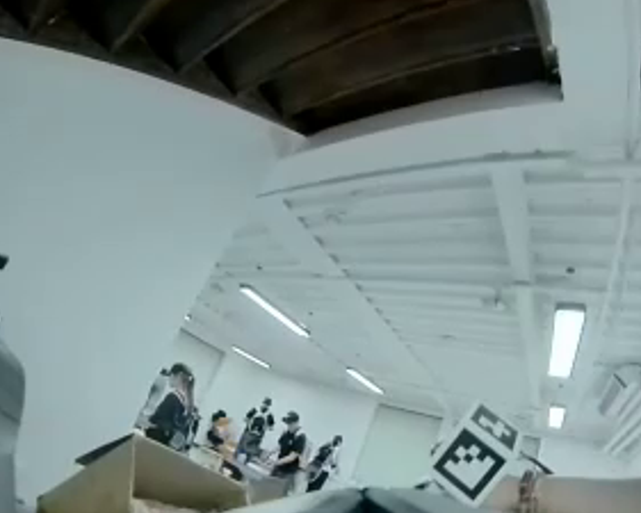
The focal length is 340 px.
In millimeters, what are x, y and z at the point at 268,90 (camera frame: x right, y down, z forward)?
(-248, -774, 1577)

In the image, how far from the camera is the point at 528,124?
1.144 m

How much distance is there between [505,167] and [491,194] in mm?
486

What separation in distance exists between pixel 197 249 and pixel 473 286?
1809 millimetres

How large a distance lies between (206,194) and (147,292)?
483mm

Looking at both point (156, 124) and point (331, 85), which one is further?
point (331, 85)

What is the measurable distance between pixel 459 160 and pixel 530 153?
0.299 m

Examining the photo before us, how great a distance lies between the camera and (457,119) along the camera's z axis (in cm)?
127.9

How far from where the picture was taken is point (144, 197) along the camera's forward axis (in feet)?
4.194

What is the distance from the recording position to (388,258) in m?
2.699

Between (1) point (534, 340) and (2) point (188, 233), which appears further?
(1) point (534, 340)

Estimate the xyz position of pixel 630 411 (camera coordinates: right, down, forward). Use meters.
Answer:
(3.214, 1.485, 2.494)

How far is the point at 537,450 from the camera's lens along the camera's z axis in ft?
12.174

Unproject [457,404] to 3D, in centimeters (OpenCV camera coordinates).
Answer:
(188.9, 202.1, 421.4)

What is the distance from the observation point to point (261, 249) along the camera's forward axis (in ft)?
10.952

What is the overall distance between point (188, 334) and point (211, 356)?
0.541 meters

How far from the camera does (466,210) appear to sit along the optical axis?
1957 millimetres

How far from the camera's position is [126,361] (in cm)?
124.6

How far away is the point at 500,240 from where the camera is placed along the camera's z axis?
2.014 metres

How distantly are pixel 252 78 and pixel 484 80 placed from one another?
0.921 metres

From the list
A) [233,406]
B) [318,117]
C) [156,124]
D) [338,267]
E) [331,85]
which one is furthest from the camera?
[233,406]

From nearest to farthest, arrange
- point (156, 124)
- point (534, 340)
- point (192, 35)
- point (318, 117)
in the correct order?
point (192, 35) < point (156, 124) < point (318, 117) < point (534, 340)

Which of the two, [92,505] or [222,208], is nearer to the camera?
[92,505]
